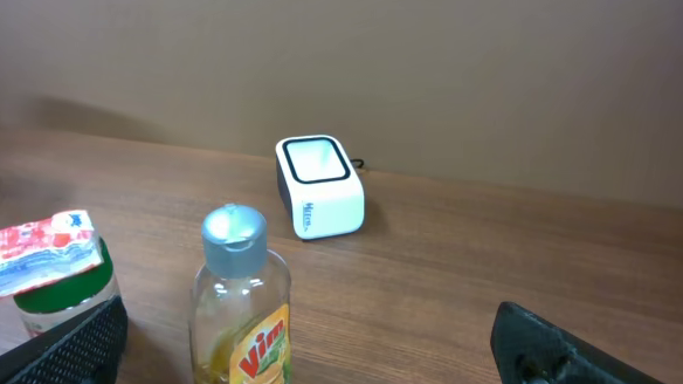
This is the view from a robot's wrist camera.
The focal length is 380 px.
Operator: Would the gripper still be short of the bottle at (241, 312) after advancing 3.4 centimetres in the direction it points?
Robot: yep
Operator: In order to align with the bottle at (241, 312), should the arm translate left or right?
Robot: Left.
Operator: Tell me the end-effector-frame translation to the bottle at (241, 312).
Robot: Left: 3.4 centimetres, down: 6.4 centimetres and forward: 7.0 centimetres.
